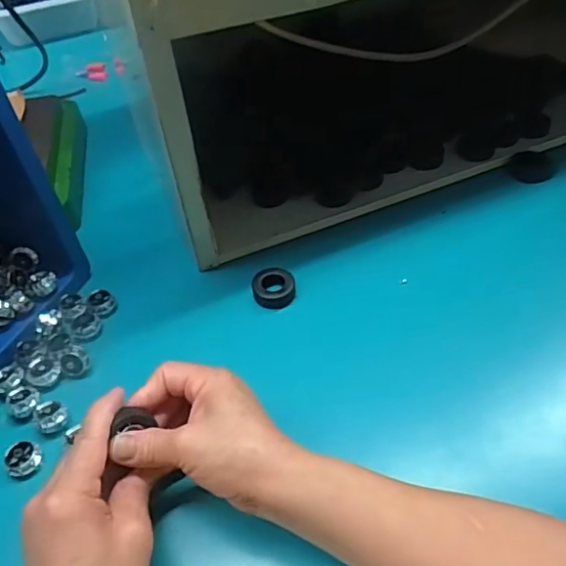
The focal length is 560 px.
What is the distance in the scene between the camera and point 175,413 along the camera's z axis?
381mm

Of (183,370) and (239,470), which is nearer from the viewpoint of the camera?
(239,470)

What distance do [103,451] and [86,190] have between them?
0.388 metres

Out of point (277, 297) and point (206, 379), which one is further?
point (277, 297)

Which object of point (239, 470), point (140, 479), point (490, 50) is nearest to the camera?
point (239, 470)

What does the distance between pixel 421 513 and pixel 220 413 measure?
126 mm

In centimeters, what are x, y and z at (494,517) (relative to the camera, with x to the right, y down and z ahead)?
(10.8, 12.0, 28.4)

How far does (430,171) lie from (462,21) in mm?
230

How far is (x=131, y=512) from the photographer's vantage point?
321mm

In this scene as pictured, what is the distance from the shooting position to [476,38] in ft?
2.100

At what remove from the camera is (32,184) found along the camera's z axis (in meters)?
0.457

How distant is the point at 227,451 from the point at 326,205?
0.333 m

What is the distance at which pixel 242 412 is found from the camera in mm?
335

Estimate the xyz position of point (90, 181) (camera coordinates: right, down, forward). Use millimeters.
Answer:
(-224, -118, 645)

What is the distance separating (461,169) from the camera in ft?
2.101

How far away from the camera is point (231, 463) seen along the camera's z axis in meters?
0.315

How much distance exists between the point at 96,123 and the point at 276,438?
58.5 cm

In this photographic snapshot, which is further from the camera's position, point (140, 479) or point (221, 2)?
point (221, 2)

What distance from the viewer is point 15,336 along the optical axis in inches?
18.49

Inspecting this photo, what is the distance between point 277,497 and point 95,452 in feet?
0.360

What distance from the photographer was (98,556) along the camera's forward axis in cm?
29.2

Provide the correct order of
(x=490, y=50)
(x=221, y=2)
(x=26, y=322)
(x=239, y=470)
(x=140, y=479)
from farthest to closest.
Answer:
(x=490, y=50) > (x=26, y=322) > (x=221, y=2) > (x=140, y=479) > (x=239, y=470)

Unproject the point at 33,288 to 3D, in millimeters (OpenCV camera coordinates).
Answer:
(-220, 5, 488)
